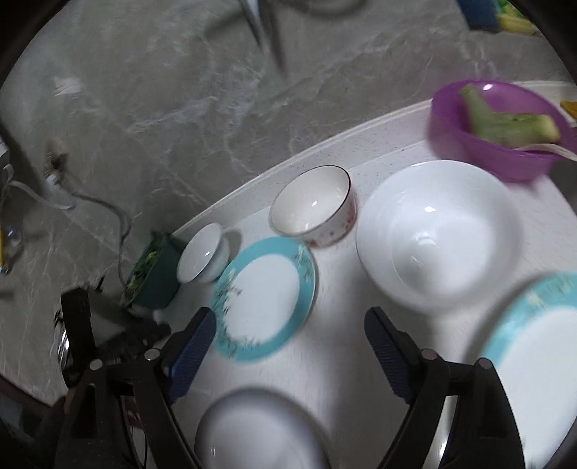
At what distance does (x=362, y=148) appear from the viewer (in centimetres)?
29.9

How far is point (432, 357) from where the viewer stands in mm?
66

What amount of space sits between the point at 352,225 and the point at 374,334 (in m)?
0.192

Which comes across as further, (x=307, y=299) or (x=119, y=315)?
(x=119, y=315)

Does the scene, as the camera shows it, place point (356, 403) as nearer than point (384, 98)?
Yes

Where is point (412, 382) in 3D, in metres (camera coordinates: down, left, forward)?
(0.048, -0.046, 0.061)

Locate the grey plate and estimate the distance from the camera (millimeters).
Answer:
[260,429], 188 millimeters

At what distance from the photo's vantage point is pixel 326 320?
22.5 cm

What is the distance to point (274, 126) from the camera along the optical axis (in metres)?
0.292

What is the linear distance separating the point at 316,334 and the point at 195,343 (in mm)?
161

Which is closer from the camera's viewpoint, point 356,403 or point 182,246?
point 356,403

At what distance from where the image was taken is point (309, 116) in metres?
0.276

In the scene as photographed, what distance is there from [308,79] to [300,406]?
1.270ft

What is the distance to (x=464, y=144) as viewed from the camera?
0.157 metres

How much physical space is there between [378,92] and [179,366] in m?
0.355

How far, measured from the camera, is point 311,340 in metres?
0.222

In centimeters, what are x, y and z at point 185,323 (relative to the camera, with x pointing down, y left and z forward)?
(13.5, 19.0, 36.8)

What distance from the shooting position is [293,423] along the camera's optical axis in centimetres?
17.4
